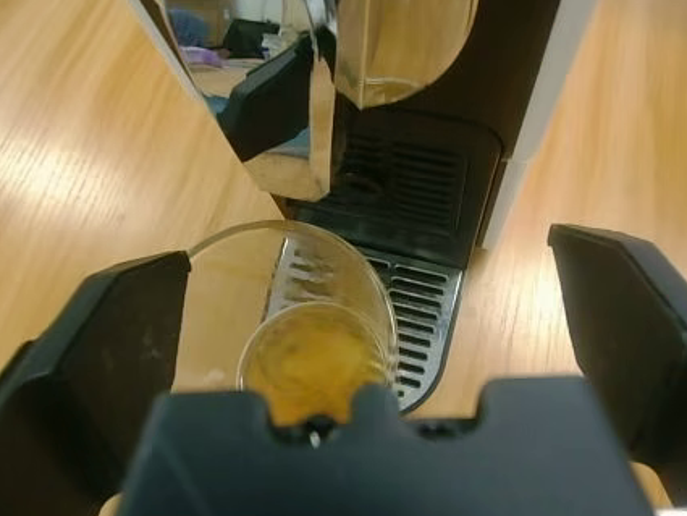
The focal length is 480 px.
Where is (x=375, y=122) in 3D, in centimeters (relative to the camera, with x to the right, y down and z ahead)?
(0.9, -3.6, 13.0)

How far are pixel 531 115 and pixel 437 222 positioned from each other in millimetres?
72

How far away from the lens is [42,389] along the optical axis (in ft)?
0.239

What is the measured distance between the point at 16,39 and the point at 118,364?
1.163 feet

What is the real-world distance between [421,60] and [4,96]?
339 millimetres

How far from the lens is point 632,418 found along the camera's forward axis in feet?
0.272

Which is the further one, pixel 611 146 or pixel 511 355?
pixel 611 146

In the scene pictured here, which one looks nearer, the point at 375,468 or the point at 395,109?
the point at 375,468

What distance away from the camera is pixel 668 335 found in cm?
7.5

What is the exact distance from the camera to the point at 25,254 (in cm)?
27.9

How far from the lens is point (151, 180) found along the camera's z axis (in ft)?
0.937

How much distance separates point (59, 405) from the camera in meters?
0.075

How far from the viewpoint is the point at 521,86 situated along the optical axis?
0.339ft

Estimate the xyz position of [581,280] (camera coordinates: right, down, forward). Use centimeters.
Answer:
(5.3, 0.5, 10.5)

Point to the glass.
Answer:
(311, 303)

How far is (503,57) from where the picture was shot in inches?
3.83

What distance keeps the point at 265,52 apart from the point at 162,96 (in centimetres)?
25.9

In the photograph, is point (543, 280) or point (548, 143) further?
point (548, 143)
